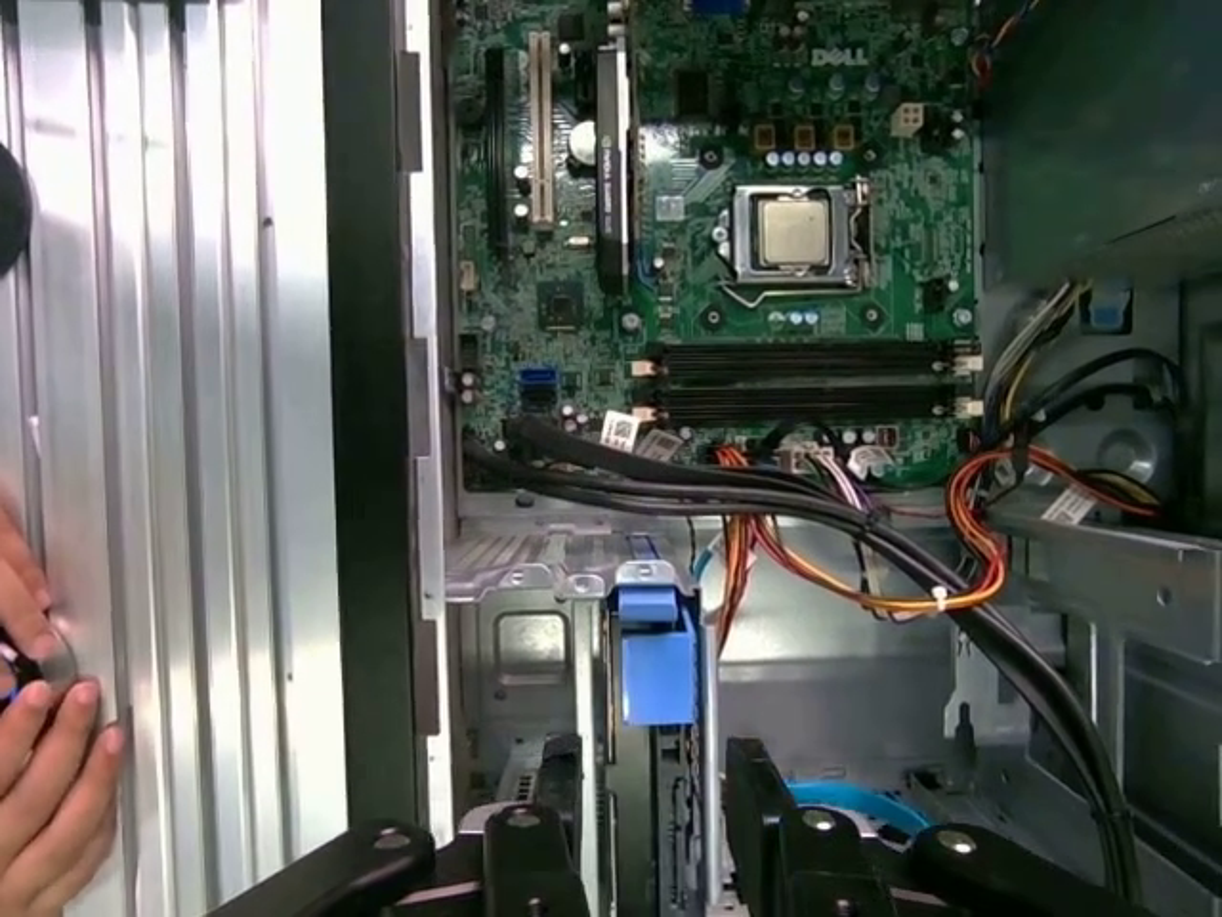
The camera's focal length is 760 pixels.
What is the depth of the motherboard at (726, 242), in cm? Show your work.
True size ~ 24.3 cm
Opposite edges: (459, 242), (974, 242)
Size in the image = 974 - 459 = 515 px
Depth = focal length * true size / size in the image = 760 * 24.3 / 515 = 35.9 cm
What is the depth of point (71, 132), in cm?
36.3
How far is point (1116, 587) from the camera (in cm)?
26.3
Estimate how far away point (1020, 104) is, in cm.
32.9
